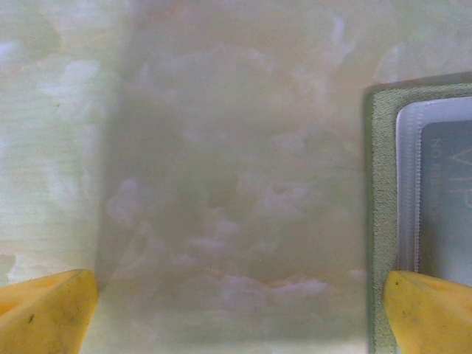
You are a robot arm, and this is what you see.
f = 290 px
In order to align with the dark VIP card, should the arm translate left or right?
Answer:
Right.
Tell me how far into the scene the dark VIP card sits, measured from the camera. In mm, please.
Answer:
Approx. 89 mm.
